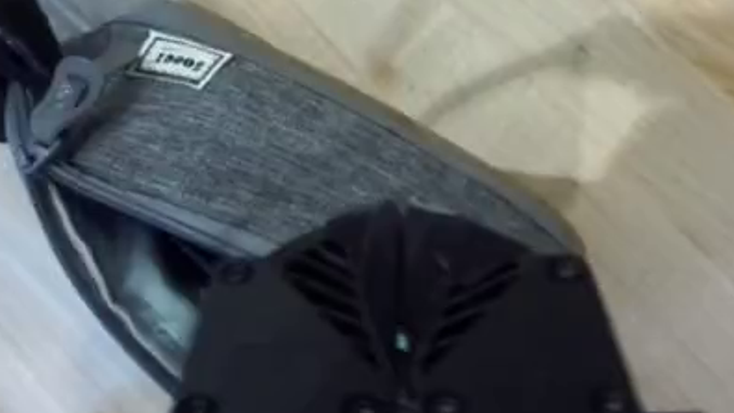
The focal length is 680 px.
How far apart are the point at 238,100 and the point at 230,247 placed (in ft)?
0.178

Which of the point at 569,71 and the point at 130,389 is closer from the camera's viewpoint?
the point at 569,71

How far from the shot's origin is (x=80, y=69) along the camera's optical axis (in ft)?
0.767

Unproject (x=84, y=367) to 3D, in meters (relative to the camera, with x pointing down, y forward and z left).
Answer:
(0.085, 0.369, 0.148)

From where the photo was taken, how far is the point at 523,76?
0.854 ft

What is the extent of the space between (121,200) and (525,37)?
15.8 cm

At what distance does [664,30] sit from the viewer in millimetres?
240

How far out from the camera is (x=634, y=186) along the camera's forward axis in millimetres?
255

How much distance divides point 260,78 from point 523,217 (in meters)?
0.109

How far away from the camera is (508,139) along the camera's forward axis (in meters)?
0.268

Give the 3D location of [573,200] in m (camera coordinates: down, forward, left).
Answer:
(-0.002, 0.264, -0.081)

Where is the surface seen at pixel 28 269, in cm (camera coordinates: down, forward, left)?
(3.3, 36.7, 17.8)

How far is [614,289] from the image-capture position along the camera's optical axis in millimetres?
266

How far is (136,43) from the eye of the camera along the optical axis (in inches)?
10.33

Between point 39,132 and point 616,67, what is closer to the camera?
point 39,132

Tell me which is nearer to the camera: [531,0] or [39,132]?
[39,132]

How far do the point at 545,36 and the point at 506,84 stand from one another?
2.3 cm

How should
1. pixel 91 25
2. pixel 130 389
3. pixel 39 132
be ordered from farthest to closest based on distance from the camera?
pixel 130 389
pixel 91 25
pixel 39 132

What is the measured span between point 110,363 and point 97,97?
180 millimetres

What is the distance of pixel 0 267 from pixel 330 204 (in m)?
0.236

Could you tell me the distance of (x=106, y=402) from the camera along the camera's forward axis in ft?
1.212

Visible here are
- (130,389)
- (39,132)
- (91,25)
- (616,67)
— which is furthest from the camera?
(130,389)

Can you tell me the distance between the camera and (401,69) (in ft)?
0.906
